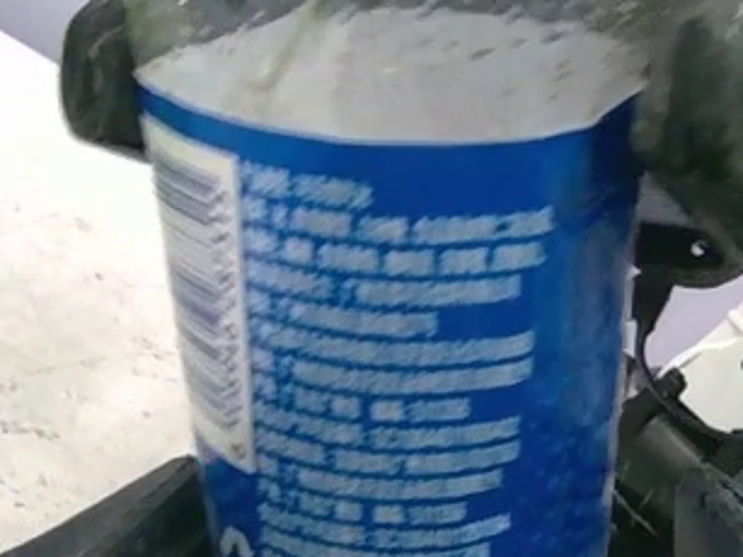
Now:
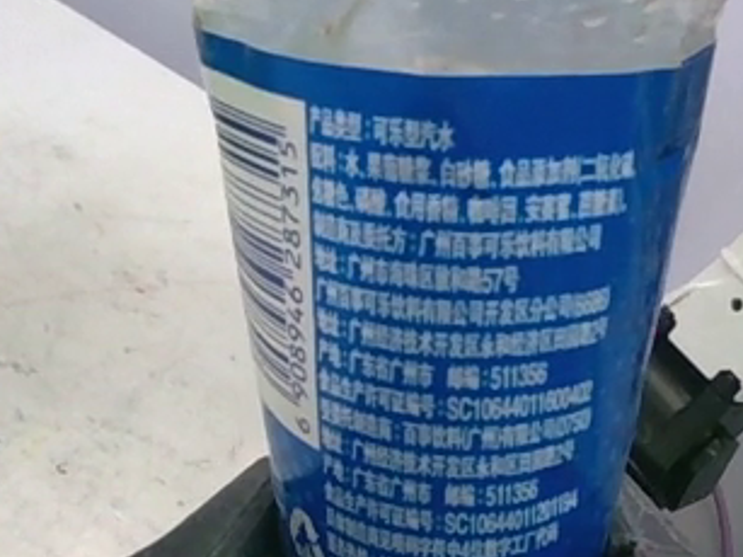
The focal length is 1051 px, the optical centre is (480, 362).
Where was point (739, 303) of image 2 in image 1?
out of view
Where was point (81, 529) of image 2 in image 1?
out of view
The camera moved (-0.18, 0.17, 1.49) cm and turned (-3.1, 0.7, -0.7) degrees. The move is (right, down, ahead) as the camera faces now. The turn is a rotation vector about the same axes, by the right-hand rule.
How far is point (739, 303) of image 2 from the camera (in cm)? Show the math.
Match in image 1: out of view, so can't triangulate
Depth by eye ≈ 52.0 cm
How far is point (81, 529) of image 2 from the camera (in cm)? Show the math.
Match in image 1: out of view, so can't triangulate
Depth by eye ≈ 45.7 cm
